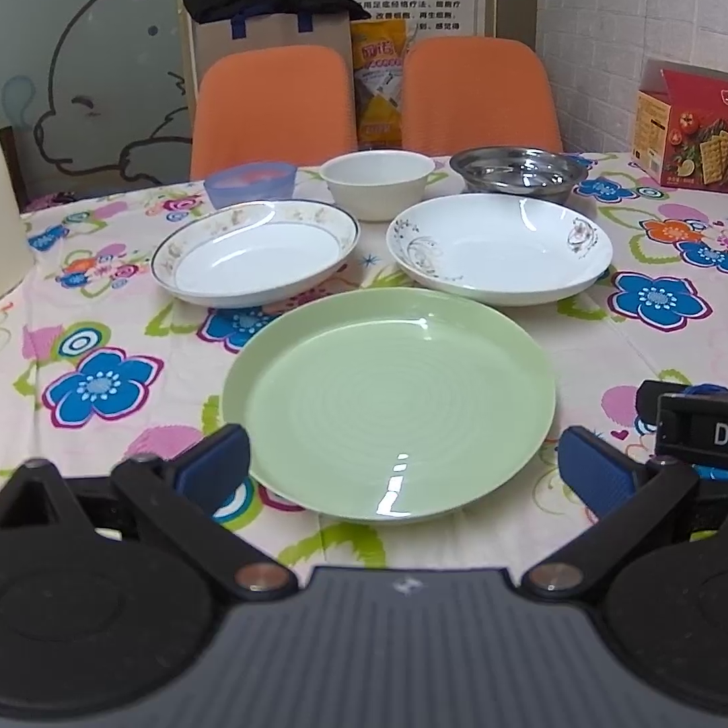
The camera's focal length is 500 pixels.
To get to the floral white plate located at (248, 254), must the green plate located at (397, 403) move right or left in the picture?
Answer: Left.
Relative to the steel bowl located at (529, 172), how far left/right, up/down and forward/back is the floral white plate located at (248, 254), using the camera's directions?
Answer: 27.5 cm left / 10.1 cm down / 9.9 cm back.
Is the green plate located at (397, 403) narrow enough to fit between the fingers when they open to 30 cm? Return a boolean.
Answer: True
